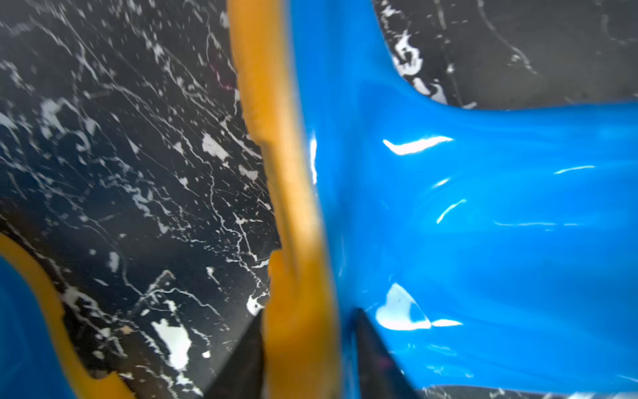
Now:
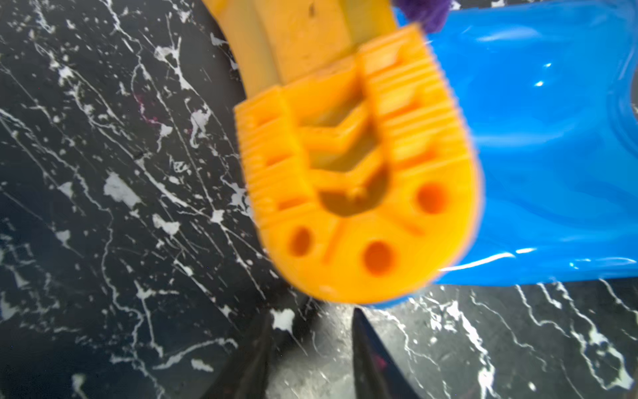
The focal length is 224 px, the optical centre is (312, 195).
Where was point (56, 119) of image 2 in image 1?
[160, 92]
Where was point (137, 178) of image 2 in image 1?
[223, 137]
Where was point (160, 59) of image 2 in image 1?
[224, 26]
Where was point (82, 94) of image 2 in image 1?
[173, 68]
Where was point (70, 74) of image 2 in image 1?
[161, 51]
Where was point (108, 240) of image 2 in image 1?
[212, 184]
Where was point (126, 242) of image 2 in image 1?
[224, 186]
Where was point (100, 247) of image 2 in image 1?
[208, 189]
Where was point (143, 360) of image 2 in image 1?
[245, 262]
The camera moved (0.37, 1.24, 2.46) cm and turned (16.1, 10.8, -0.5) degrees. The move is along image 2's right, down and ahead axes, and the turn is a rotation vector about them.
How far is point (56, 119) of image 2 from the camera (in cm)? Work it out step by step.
In image 1: (160, 92)
Lens distortion: small, but non-square pixels can throw off triangulation
Depth by eye ≈ 11.4 cm
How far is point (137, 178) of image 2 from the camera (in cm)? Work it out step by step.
In image 1: (223, 137)
Lens distortion: small
With the camera's turn undone = (223, 137) rotated by (-16.1, -10.8, 0.5) degrees = (174, 198)
Shift in x = 174 - 137 = 37 px
Pixels from centre = 174 - 312 = -138 px
Depth = (focal length × move right - pixels from centre × move ahead) / shift = (224 × 0.37 - (-138) × 2.46) / 37 = (82.88 - (-339.48)) / 37 = 422.36 / 37 = 11.4 cm
